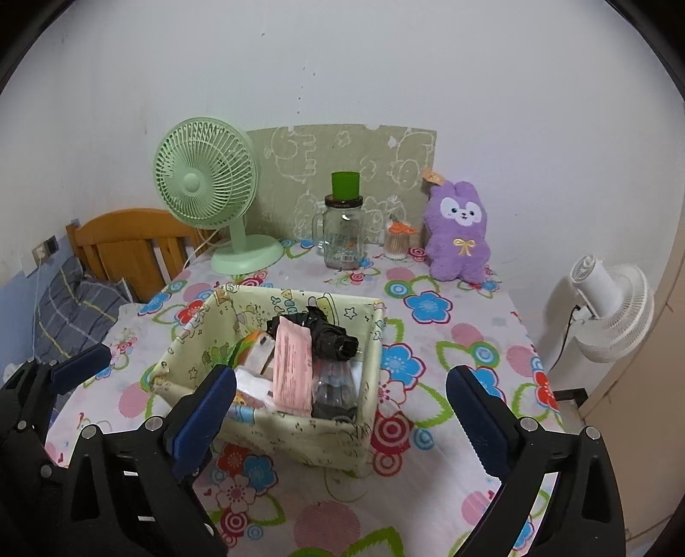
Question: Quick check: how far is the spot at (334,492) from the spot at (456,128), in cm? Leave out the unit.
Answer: 65

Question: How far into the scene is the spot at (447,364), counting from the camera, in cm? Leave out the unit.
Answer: 32

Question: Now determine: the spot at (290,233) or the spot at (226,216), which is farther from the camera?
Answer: spot at (290,233)

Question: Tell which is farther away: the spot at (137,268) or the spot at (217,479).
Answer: spot at (137,268)

